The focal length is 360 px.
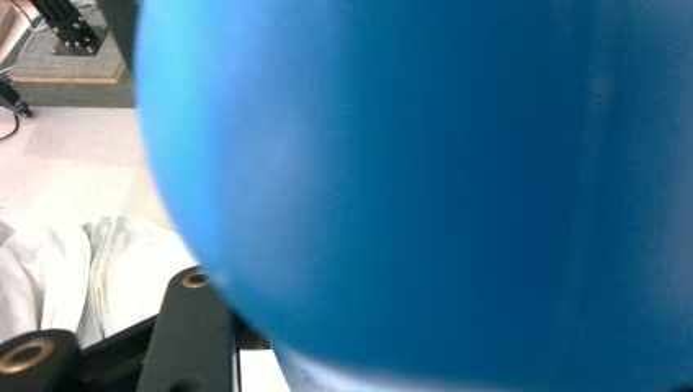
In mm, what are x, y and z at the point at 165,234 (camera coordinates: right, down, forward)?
(-235, 51, 461)

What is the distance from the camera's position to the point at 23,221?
39.95 inches

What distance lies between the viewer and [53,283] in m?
0.377

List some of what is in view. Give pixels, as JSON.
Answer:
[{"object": "blue bottle", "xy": [425, 188]}]

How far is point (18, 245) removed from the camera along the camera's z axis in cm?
38.4

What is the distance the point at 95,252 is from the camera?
1.391 feet

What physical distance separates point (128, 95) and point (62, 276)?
3.578 ft

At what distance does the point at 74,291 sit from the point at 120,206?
0.749 metres

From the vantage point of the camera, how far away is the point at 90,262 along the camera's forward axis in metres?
0.415

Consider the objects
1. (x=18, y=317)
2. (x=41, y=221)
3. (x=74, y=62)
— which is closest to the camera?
(x=18, y=317)

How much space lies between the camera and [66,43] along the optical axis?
1.323 meters

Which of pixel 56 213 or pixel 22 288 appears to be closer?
pixel 22 288

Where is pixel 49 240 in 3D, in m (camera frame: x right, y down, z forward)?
(-0.337, 0.052, 0.401)

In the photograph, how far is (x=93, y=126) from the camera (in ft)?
3.901

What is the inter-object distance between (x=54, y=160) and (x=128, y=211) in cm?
34.7

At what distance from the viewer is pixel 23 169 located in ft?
3.630

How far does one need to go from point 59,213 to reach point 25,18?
38.93 inches

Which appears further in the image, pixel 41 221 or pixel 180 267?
pixel 41 221
